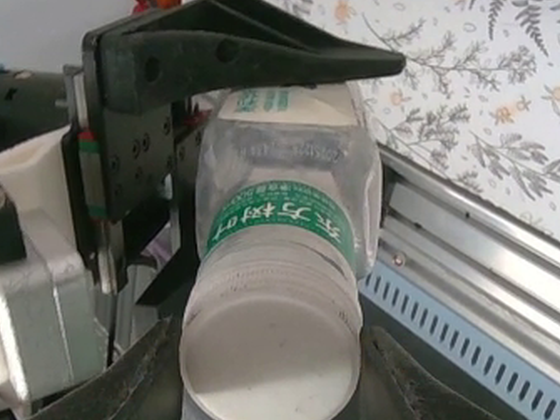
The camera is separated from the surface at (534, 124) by 44.4 centimetres.
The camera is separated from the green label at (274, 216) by 16.8 centimetres.
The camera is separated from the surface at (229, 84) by 24.3 centimetres.
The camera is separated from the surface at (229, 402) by 14.4 centimetres.
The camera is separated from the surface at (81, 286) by 20.4 centimetres.
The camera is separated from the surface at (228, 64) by 24.0 centimetres.
